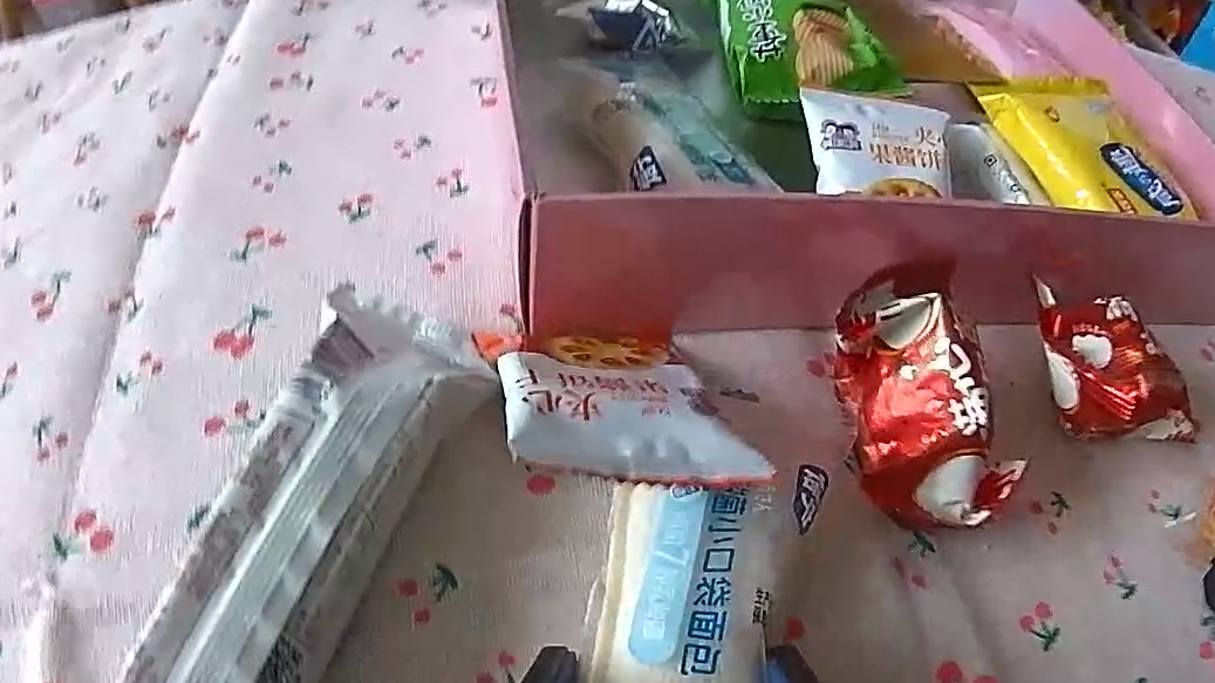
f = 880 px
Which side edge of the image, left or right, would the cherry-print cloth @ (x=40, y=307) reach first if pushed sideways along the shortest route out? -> left
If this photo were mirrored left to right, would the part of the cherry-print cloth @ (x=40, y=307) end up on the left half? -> no
